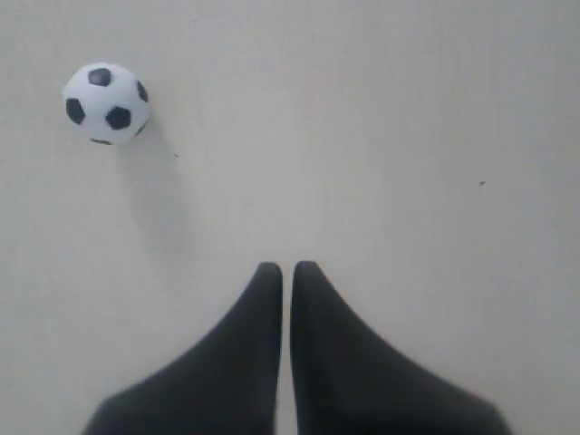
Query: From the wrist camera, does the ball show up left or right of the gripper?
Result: Left
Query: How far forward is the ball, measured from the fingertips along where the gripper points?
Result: 0.082 m
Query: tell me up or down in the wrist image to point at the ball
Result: Up
